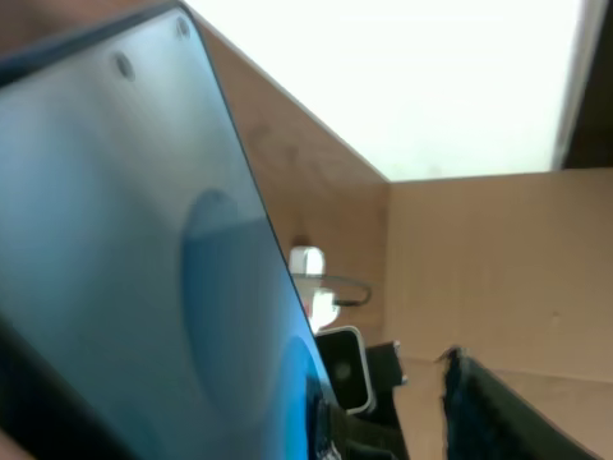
What is the depth value of the spot at pixel (534, 176)?
Answer: approximately 32.1 in
Could you estimate how far the spot at pixel (388, 378) is from the camera?
Answer: approximately 8.1 in
What depth does the camera see the spot at pixel (571, 345) at?
Answer: approximately 29.2 in
Depth-wise, which is further back, the spot at pixel (418, 297) or the spot at pixel (381, 28)?
Answer: the spot at pixel (418, 297)
Looking at this photo, what's the depth of the spot at pixel (528, 36)?
Answer: approximately 16.9 in
